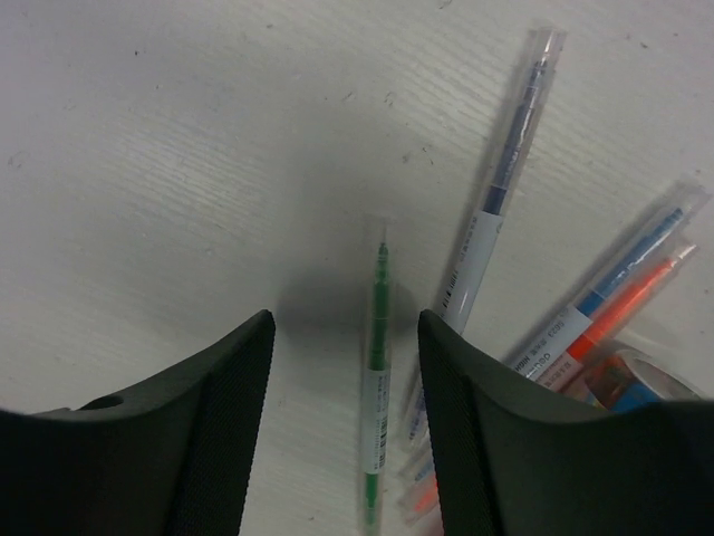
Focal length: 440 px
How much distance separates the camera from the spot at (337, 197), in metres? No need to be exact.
0.14
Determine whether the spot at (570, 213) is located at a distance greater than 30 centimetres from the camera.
No.
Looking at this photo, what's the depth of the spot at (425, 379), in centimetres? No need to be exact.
14
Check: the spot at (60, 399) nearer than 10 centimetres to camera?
No.
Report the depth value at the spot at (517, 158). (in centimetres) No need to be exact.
13
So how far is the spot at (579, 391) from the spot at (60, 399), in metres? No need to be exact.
0.19
